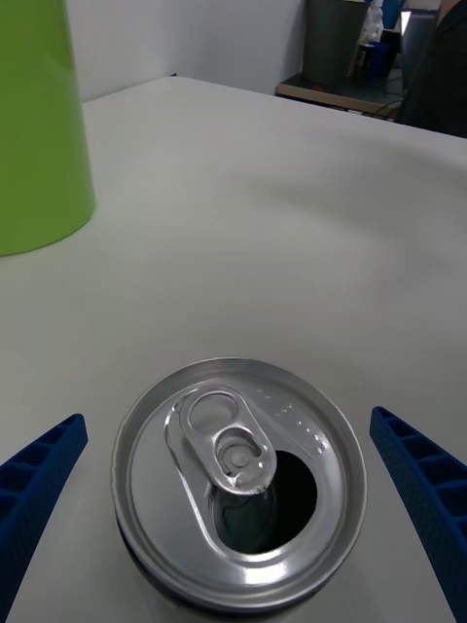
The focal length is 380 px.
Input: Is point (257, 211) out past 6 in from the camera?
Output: yes
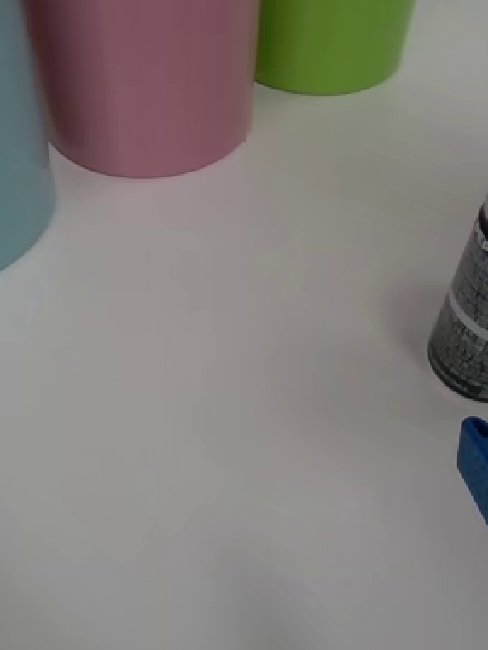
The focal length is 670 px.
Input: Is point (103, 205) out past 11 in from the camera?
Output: yes
